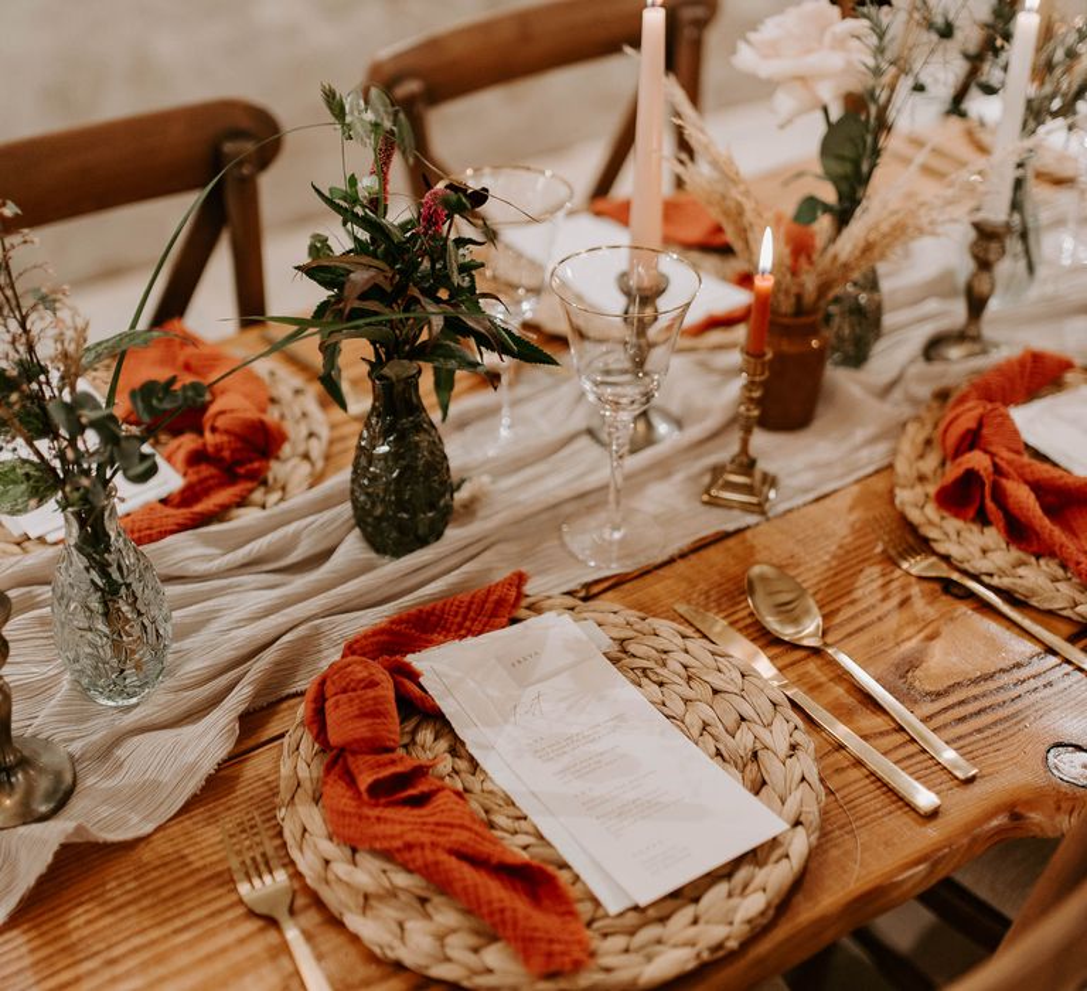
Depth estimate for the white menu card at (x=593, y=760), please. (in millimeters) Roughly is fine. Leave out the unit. 1050
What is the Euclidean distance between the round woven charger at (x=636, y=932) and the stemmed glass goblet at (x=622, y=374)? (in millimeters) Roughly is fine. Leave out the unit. 431
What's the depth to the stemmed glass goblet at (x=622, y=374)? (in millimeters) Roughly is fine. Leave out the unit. 1229
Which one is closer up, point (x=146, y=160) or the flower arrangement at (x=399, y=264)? flower arrangement at (x=399, y=264)
